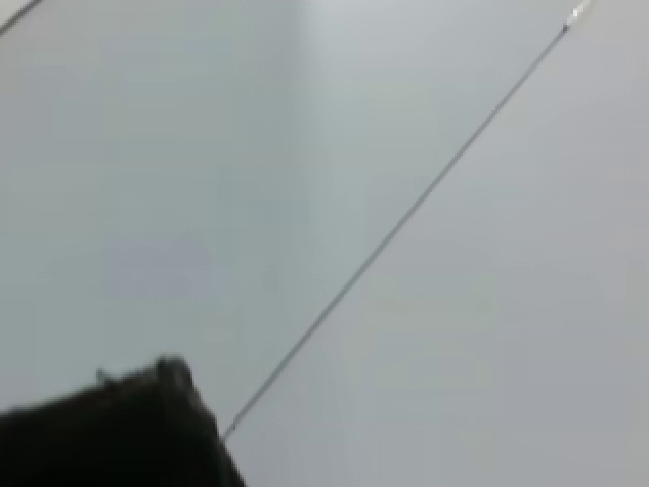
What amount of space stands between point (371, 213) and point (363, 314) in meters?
0.080

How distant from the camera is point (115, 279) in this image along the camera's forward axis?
743 mm

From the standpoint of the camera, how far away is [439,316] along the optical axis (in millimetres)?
687

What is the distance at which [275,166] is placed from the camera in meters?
0.793

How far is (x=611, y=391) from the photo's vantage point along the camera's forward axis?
0.635 meters

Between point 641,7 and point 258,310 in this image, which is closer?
point 258,310

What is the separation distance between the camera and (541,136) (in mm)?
778

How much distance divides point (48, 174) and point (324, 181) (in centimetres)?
18.7

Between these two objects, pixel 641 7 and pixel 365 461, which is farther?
pixel 641 7

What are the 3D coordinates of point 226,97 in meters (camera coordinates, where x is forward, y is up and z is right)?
(0.846, 0.100, -0.067)

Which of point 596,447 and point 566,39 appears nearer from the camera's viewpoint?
point 596,447

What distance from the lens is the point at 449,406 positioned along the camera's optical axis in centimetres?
64.3

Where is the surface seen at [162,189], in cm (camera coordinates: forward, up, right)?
(79.1, 3.5, -10.4)

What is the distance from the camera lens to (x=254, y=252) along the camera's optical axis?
2.432 ft

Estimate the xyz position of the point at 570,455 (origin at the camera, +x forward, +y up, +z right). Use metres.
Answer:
(0.612, -0.103, 0.119)

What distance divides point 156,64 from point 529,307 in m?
0.344

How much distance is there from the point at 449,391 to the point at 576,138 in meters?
0.207

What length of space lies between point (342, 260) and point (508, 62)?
0.200m

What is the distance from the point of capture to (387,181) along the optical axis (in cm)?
76.9

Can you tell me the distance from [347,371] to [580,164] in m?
0.201

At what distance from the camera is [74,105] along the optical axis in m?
0.860
